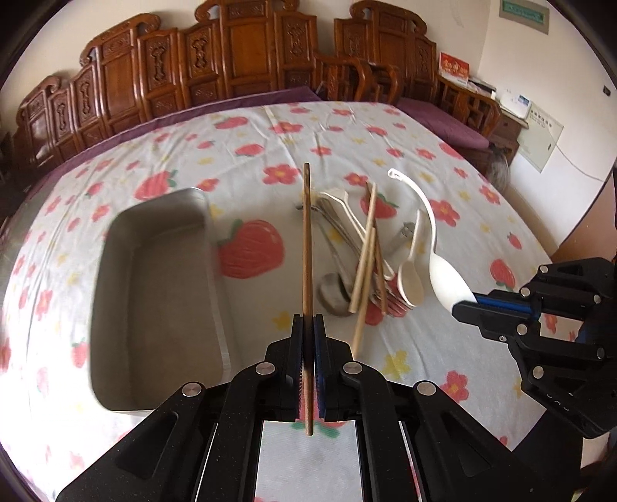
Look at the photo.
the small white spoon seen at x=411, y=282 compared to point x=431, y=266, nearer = point x=431, y=266
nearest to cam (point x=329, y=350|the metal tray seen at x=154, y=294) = point x=329, y=350
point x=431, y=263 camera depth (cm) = 15
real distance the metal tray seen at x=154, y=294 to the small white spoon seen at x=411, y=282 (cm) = 26
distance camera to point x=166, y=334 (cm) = 18
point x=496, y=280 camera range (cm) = 23
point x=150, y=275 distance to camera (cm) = 22
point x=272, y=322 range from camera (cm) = 20
